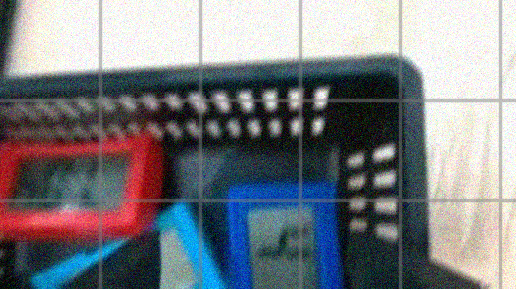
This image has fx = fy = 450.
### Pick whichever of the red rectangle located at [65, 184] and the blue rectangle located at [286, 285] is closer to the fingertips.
For the red rectangle located at [65, 184] versus the blue rectangle located at [286, 285], the item nearer the tool tip is the blue rectangle.

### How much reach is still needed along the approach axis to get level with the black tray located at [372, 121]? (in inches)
Ignoring sideways offset, the black tray located at [372, 121] is ahead of the fingertips along the gripper's axis by 0.7 in.

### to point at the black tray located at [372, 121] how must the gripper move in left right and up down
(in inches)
Pointing the fingers straight at the black tray located at [372, 121] calls for a shift of 1.3 in right and 1.0 in up.

